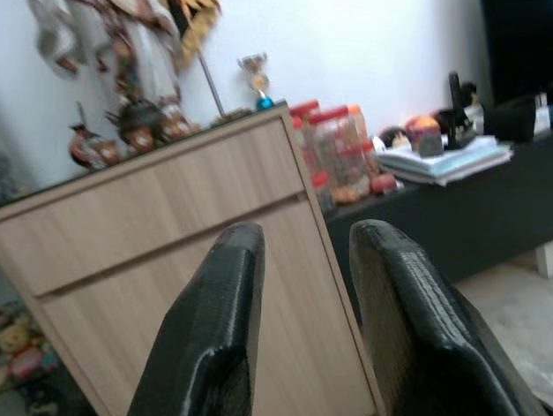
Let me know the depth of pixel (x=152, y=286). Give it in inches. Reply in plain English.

About 28.1 inches from the camera.

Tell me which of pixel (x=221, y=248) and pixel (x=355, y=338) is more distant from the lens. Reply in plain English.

Pixel (x=355, y=338) is the more distant one.

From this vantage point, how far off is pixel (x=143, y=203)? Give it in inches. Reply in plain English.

The depth is 26.5 inches.

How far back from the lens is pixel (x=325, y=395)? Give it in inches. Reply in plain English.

I'd estimate 34.0 inches.

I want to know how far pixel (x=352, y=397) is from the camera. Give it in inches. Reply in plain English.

It's about 34.7 inches away.

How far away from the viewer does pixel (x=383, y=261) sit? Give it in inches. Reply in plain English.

Looks like 2.9 inches.

